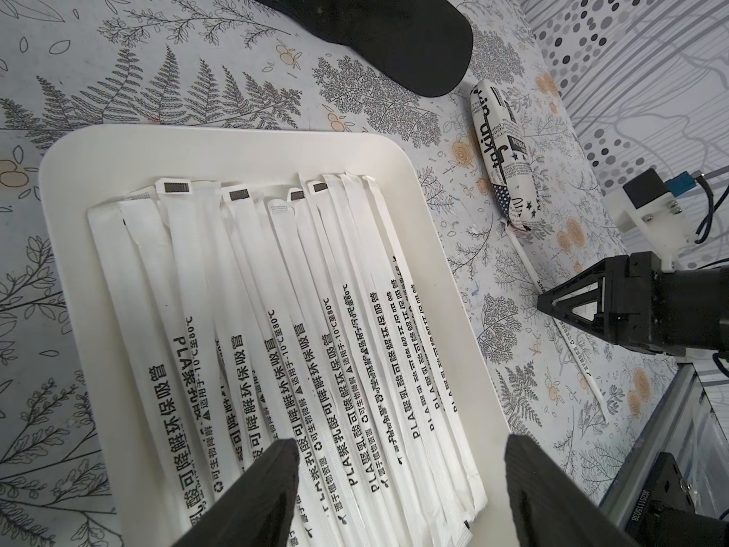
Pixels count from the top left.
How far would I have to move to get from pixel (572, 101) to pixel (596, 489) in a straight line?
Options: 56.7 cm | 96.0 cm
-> 56.7 cm
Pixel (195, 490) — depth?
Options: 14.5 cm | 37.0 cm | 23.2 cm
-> 14.5 cm
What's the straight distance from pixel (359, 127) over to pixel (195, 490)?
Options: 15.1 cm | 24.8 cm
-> 24.8 cm
